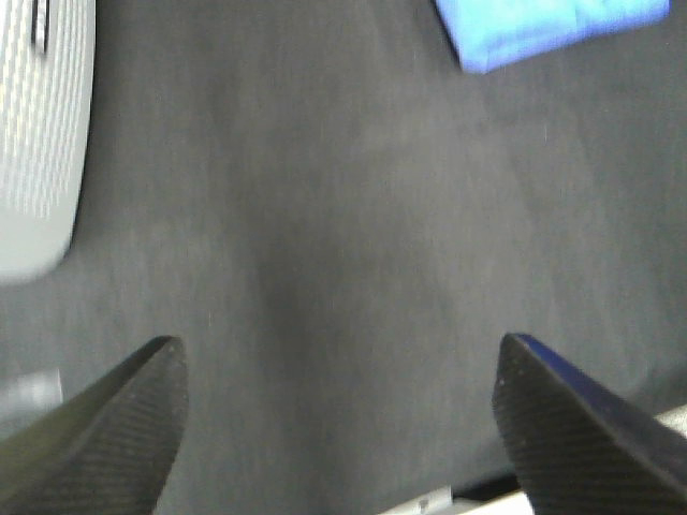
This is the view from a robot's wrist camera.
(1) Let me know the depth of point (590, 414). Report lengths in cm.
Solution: 8.4 centimeters
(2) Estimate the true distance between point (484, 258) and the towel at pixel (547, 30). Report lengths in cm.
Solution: 19.7 centimeters
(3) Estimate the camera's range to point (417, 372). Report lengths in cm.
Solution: 41.7 centimeters
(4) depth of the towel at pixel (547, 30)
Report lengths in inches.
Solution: 17.5 inches
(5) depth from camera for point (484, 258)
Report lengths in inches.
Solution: 17.0 inches
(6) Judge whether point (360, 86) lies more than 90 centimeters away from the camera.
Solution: no
